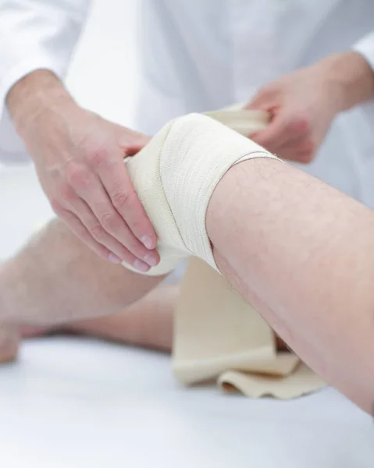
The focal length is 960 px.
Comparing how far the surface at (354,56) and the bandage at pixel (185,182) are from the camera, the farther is the surface at (354,56).
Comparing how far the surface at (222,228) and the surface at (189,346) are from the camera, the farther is the surface at (189,346).
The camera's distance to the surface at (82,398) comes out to 1.007 meters.
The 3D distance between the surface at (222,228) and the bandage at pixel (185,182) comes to 0.070 meters.
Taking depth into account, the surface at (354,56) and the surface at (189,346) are 0.401 meters apart.
